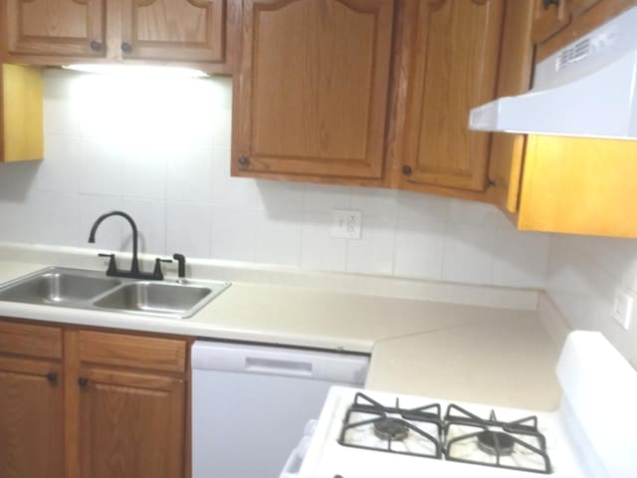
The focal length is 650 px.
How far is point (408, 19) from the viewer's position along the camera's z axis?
205 centimetres

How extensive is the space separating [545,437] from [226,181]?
62.5 inches

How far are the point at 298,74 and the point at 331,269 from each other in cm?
80

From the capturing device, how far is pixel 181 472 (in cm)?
217

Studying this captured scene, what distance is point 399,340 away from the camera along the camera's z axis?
2.04 m

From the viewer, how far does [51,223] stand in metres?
2.71

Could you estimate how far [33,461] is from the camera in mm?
2256

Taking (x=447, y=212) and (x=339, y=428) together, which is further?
(x=447, y=212)

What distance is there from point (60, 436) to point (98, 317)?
0.46 metres

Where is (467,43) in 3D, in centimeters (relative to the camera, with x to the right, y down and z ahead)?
(44, -57, 191)

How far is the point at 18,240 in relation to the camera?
2.75 m

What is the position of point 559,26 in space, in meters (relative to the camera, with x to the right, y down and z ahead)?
(0.49, -0.43, 1.32)

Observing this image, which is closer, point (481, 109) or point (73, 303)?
point (481, 109)

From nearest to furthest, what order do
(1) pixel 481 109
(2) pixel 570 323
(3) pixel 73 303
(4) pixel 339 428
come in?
(1) pixel 481 109, (4) pixel 339 428, (2) pixel 570 323, (3) pixel 73 303

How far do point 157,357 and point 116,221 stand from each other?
78 cm

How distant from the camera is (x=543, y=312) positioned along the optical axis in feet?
7.55

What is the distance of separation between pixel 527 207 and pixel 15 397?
179 centimetres

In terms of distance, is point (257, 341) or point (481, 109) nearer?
point (481, 109)

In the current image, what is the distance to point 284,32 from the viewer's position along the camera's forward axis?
211 cm

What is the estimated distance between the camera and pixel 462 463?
50.2 inches

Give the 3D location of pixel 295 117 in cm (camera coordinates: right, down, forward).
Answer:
(-8, -40, 216)

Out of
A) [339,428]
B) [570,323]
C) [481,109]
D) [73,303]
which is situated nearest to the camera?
[481,109]

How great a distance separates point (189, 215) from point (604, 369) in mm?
1780
